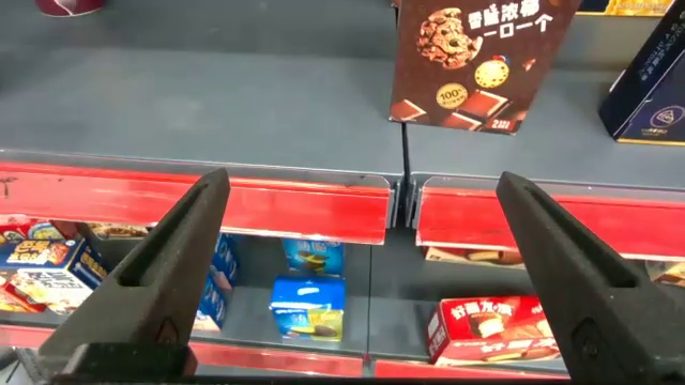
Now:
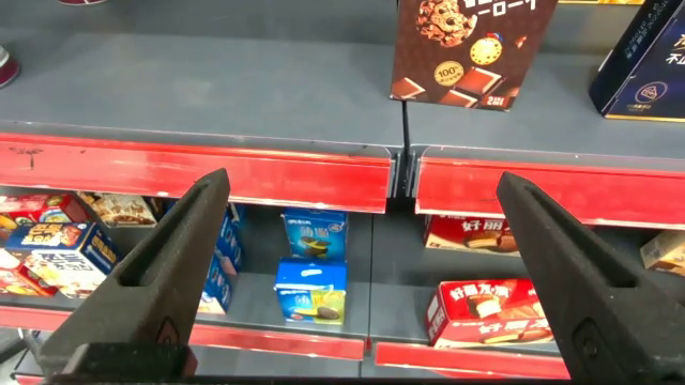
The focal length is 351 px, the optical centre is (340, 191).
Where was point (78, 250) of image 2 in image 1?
[66, 268]
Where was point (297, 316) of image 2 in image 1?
[293, 333]
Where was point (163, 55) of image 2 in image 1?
[150, 71]
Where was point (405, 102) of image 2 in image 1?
[404, 124]
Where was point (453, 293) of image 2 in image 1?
[454, 311]
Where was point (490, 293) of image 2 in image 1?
[493, 311]
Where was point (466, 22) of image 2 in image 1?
[470, 44]
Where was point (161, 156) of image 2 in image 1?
[145, 185]
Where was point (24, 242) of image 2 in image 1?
[9, 260]
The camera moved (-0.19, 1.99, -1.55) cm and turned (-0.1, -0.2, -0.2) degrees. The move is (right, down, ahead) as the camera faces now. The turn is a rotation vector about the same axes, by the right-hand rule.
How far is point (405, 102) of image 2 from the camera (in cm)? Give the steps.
Match in image 1: (404, 124)
Lens distortion: small
With the camera's turn undone = (404, 124) rotated by (0.1, 0.2, 0.2) degrees = (406, 124)
Parallax in y = 124 - 102 = 22 px
Pixels from centre = 124 - 191 = -67 px
Depth = (focal length × move down - pixels from centre × move ahead) / parallax = (351 × 1.99 - (-67) × (-1.55)) / 22 = (698.49 - 103.85) / 22 = 594.64 / 22 = 27.0 cm
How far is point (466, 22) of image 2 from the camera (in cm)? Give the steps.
Match in image 1: (470, 44)
Lens distortion: small
With the camera's turn undone = (470, 44) rotated by (0.1, 0.2, 0.2) degrees = (472, 44)
Parallax in y = 44 - 22 = 22 px
Pixels from centre = 44 - 191 = -147 px
Depth = (focal length × move down - pixels from centre × move ahead) / parallax = (351 × 1.99 - (-147) × (-1.55)) / 22 = (698.49 - 227.85) / 22 = 470.64 / 22 = 21.4 cm
